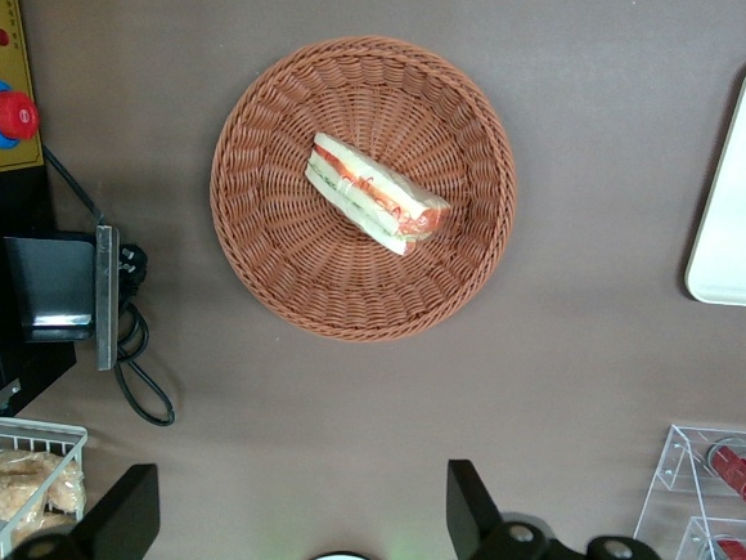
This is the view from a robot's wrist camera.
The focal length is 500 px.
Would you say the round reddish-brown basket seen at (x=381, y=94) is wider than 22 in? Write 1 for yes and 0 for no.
0

